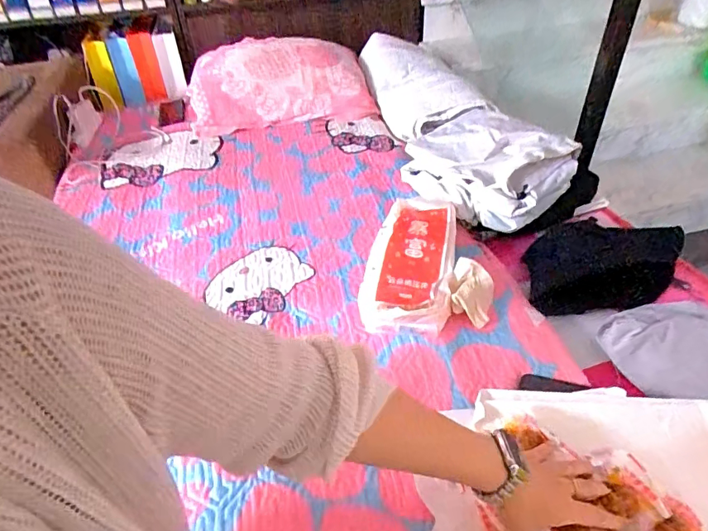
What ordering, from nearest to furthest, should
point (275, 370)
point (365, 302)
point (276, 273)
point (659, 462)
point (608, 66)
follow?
point (275, 370) → point (659, 462) → point (365, 302) → point (276, 273) → point (608, 66)

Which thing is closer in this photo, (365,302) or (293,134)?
(365,302)

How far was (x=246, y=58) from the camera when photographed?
3.967 ft

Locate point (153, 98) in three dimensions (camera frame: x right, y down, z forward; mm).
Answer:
(-604, -502, 1404)

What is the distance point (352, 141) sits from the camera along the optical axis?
1177 mm

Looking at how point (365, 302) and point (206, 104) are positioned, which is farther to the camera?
point (206, 104)

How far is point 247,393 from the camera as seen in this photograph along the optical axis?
1.027 ft

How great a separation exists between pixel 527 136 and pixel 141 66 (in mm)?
1088

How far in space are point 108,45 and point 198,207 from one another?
702mm

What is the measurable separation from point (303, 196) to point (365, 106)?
0.37 metres

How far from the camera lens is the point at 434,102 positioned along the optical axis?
1275mm

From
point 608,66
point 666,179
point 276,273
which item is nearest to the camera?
point 276,273

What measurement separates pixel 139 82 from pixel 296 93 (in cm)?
51.1

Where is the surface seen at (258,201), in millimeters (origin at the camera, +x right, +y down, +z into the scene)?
(-208, -139, 1013)

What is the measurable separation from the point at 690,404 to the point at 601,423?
11.0 centimetres

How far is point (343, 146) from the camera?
1122mm

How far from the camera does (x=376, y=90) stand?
131.8cm

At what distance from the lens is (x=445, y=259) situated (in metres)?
0.76

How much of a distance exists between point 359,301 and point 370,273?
5.7 cm

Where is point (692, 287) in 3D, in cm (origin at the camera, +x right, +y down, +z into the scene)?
(57.2, 3.7, 78.6)

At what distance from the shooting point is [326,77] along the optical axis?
1349 mm

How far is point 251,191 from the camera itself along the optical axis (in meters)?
1.03

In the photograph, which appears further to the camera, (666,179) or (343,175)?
(666,179)
